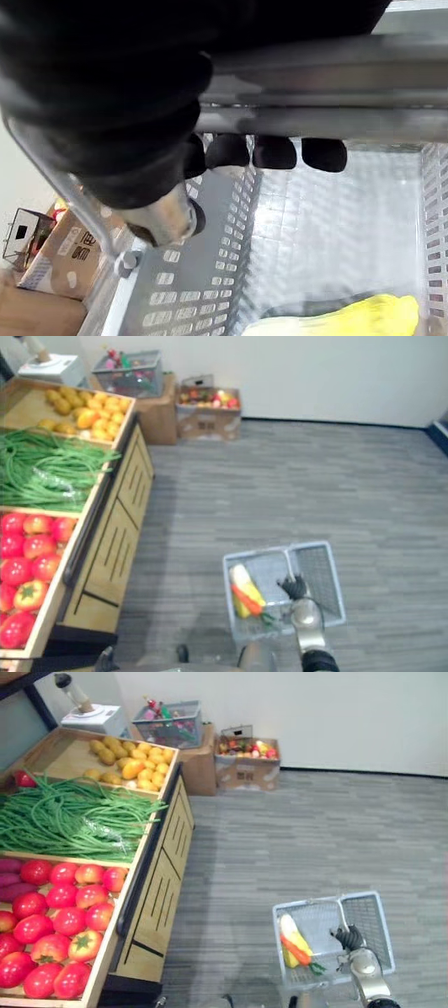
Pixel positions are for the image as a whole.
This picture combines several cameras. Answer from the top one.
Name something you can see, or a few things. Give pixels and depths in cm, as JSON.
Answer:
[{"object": "basket handle", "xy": [366, 61], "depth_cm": 6.5}]

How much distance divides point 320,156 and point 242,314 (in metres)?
0.252

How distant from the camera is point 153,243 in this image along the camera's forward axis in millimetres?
92

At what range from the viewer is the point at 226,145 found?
107mm

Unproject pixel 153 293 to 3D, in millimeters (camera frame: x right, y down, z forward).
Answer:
(-47, 84, 170)

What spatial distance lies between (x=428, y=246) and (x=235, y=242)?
0.200m

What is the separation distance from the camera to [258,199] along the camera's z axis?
0.343 metres

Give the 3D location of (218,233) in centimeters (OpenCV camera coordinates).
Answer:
(-0.6, 6.7, 25.8)

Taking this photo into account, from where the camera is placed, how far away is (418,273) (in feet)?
0.860

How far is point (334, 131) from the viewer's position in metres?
0.080

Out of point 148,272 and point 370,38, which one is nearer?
point 370,38

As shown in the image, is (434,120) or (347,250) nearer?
(434,120)

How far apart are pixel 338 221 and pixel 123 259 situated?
259mm

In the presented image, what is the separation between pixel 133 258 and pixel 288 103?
0.415 feet

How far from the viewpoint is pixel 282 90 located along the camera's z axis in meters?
0.078

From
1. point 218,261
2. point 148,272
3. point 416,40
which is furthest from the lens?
point 218,261

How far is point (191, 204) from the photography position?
0.342ft

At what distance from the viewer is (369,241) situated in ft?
0.954
